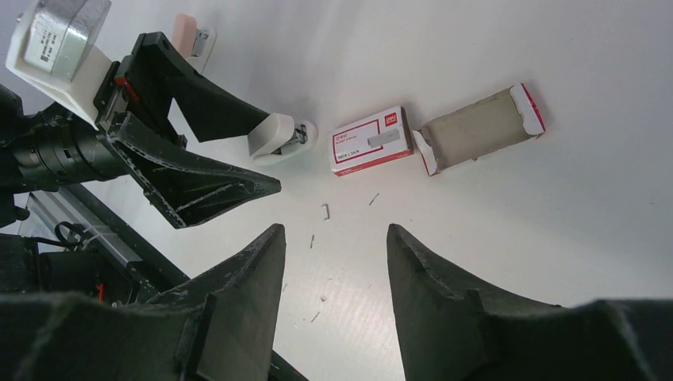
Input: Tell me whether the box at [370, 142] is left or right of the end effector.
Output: right
